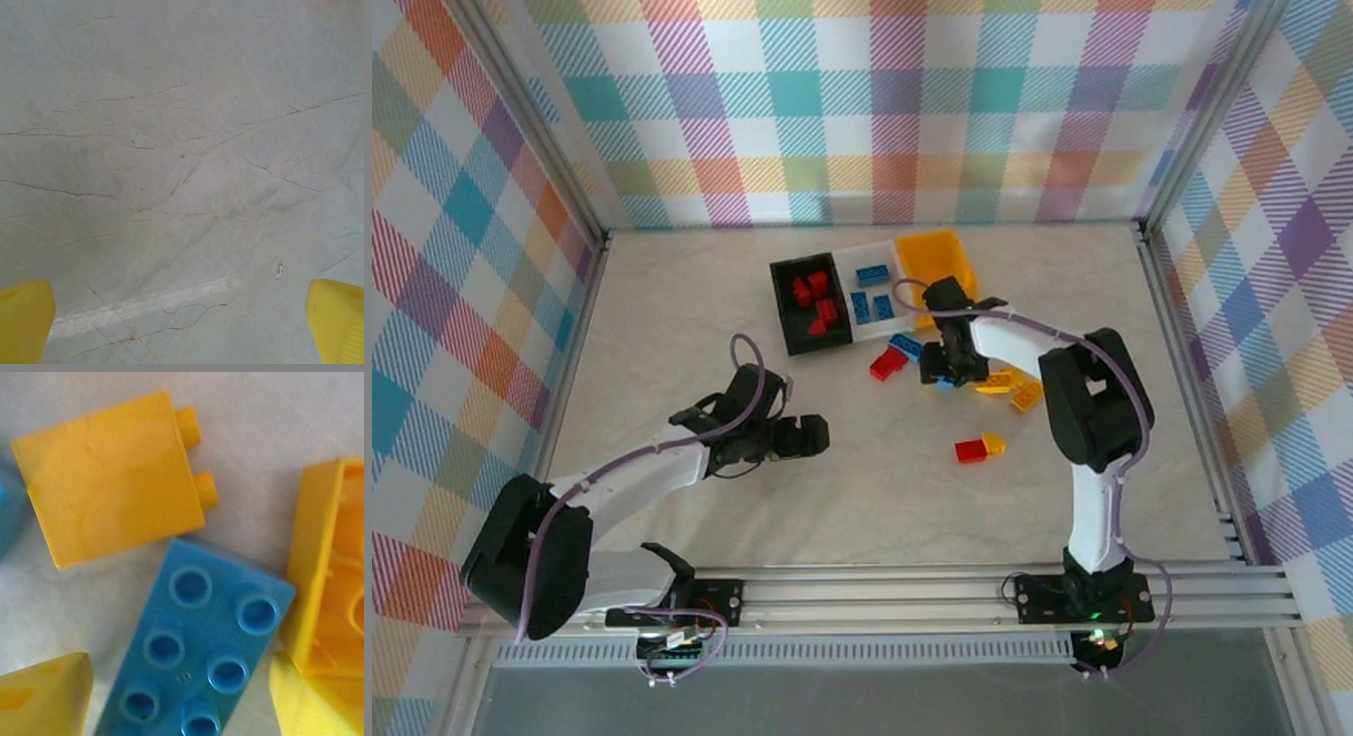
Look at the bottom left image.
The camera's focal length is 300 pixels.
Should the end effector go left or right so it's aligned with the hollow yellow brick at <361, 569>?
Right.
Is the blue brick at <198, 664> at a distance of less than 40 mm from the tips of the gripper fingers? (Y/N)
Y.
